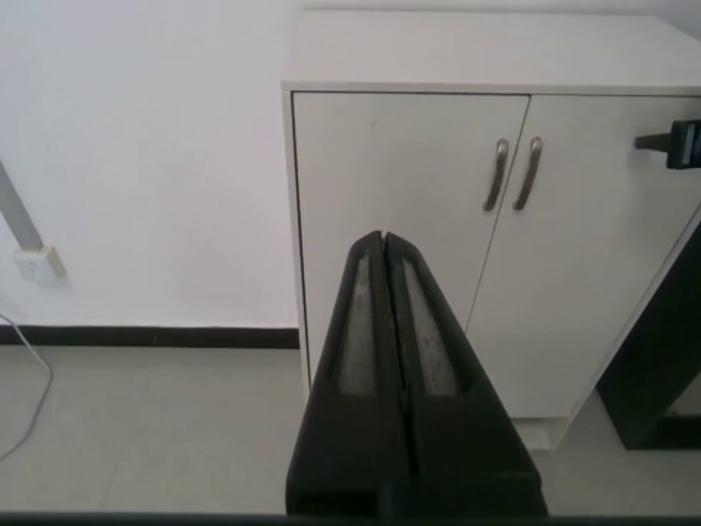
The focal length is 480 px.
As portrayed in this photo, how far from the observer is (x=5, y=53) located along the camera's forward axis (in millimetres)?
820

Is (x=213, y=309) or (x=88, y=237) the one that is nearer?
(x=88, y=237)

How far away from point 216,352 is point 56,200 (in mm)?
548

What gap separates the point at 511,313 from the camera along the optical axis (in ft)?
2.66

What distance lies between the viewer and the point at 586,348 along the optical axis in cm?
87.5

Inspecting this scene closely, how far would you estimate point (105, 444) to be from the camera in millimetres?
1121

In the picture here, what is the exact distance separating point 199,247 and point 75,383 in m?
0.53

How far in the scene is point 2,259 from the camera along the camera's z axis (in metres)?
1.12

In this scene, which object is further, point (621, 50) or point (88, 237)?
point (88, 237)

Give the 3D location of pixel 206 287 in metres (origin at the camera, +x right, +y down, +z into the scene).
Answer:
(-0.360, 0.060, 1.184)

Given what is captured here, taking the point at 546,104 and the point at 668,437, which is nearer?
the point at 546,104

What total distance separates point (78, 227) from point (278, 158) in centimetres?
50.4

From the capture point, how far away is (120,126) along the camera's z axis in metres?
0.91

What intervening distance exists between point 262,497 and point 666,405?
2.903 feet

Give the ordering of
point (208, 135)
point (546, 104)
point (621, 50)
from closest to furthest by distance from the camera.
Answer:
point (546, 104)
point (621, 50)
point (208, 135)

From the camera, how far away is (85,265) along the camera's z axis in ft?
3.71

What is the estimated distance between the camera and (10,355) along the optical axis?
1.28 m

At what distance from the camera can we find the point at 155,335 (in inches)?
50.52

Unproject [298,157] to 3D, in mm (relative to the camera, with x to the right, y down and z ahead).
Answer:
(-65, -130, 589)

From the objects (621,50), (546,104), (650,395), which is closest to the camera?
(546,104)

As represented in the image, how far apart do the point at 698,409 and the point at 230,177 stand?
1.10 metres

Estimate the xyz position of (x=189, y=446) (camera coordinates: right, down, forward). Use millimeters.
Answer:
(-386, 437, 1125)

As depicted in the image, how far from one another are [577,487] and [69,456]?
1.18 meters
